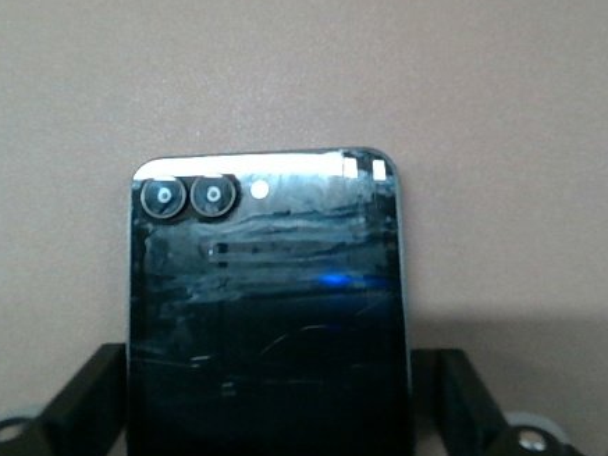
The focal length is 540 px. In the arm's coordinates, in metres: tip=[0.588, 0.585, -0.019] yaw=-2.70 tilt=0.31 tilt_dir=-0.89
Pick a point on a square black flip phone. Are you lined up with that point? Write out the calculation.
Square black flip phone: pixel (267, 348)
Where the gripper would land: (286, 362)
Error right in the image ~ -0.002 m
Error up in the image ~ 0.008 m
Image right, in the arm's axes = (cos(yaw), sin(yaw)) = (cos(-2.70), sin(-2.70)) = (-0.904, -0.427)
Image up, in the arm's axes = (-sin(yaw), cos(yaw)) = (0.427, -0.904)
Move = error right * image right + error up * image up = -0.002 * (-0.904, -0.427) + 0.008 * (0.427, -0.904) = (0.005, -0.006) m
Goal = tip + move = (0.588, 0.585) + (0.005, -0.006) = (0.593, 0.579) m
Length of the move = sqrt(0.005**2 + (-0.006)**2) = 0.008 m
Lined up (within 0.02 m)? 0.008 < 0.02, so yes
